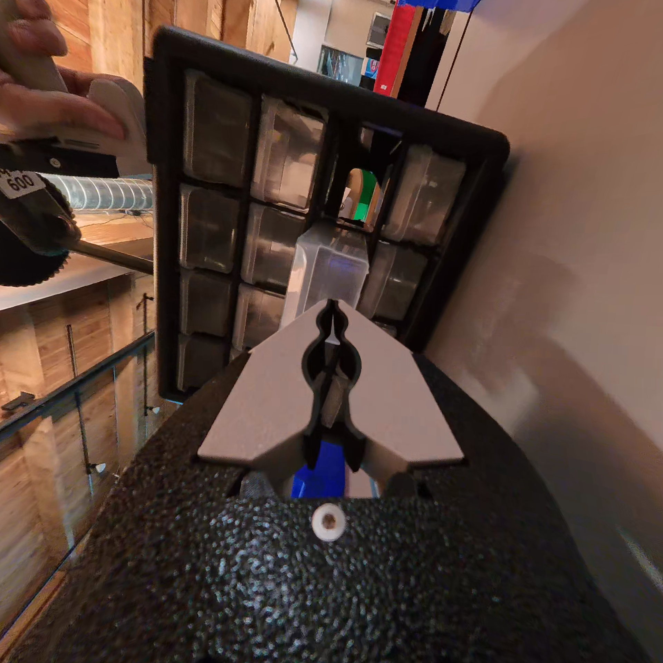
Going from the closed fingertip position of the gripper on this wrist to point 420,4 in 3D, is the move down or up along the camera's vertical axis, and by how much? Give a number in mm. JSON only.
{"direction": "up", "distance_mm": 440}

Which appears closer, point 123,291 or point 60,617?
point 60,617

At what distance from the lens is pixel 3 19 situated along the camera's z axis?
175 millimetres

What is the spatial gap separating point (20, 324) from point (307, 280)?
10.951 feet

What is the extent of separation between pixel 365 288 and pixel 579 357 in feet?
0.45

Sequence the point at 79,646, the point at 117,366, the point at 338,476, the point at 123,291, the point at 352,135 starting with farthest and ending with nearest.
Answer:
the point at 117,366 → the point at 123,291 → the point at 338,476 → the point at 352,135 → the point at 79,646

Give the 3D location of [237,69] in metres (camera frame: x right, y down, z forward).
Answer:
(-0.052, -0.144, 0.153)

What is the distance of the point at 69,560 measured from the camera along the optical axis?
3.87 metres

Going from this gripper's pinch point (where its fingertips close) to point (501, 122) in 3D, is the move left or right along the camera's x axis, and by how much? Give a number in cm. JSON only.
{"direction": "right", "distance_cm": 12.0}

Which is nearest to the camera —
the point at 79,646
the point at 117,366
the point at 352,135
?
the point at 79,646

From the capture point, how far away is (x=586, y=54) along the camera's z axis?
129 mm

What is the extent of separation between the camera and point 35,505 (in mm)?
3293

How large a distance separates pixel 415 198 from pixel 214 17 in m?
6.01

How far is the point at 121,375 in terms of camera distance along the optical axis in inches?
156.98

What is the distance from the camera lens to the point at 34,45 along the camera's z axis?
0.604 ft

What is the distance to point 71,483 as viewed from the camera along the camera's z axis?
12.304 ft

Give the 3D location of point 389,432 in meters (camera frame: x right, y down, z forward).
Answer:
(0.015, 0.026, 0.071)

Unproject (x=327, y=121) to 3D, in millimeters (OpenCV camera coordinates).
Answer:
(-2, -126, 167)

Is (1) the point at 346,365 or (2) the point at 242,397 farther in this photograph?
(1) the point at 346,365

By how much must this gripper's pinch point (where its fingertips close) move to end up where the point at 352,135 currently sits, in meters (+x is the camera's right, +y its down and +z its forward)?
(0.015, -0.121, 0.040)

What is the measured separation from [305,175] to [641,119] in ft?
0.50

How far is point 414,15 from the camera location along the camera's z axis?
1.29 metres

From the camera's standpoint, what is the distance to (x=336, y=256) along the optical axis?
0.504ft

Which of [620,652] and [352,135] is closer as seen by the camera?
[620,652]

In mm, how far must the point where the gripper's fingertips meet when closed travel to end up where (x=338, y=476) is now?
288

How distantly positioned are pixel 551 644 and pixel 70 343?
4.26 m

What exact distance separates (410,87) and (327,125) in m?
1.76
